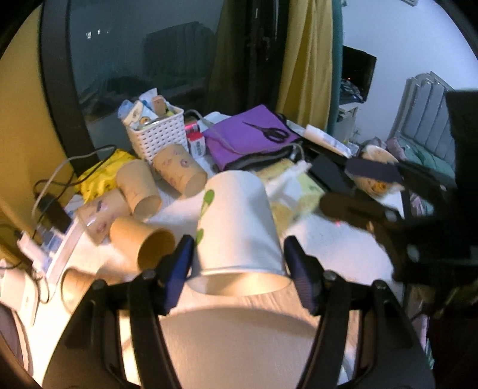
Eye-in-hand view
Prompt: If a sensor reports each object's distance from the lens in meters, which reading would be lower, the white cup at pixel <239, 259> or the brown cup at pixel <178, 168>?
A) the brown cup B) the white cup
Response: B

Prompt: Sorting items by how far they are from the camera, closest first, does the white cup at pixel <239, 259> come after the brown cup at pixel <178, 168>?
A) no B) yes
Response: A

